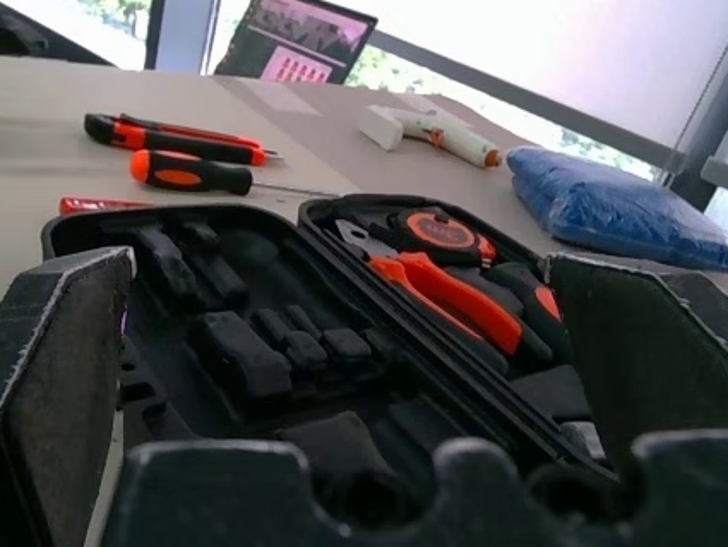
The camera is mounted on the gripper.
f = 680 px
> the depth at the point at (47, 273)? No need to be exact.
The camera is 8cm from the point at (47, 273).
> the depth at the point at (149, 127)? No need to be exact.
The camera is 49cm from the point at (149, 127).
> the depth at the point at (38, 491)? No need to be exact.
The camera is 6cm from the point at (38, 491).
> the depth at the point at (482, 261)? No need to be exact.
The camera is 43cm from the point at (482, 261).
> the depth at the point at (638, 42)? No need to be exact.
The camera is 91cm from the point at (638, 42).
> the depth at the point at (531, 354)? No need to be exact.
The camera is 33cm from the point at (531, 354).
